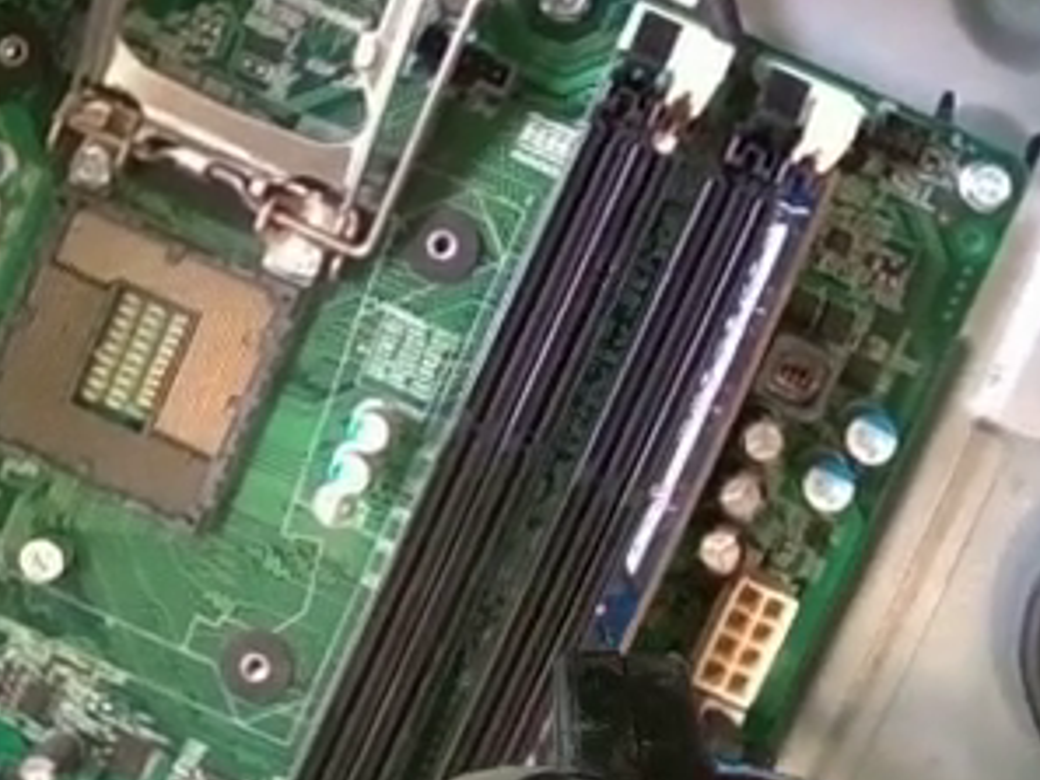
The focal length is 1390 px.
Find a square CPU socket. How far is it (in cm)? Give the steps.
Location: (141, 351)
Edge pixels: (84, 479), (190, 250)
Apparent size = sqrt((190 - 84)**2 + (479 - 250)**2) = 252 px
Physical size ~ 4.1 cm
Distance from the camera = focal length * physical size / apparent size = 1390 * 4.1 / 252 = 22.6 cm
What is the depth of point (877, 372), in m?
0.22
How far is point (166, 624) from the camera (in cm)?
22.5
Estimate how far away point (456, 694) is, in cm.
22.2
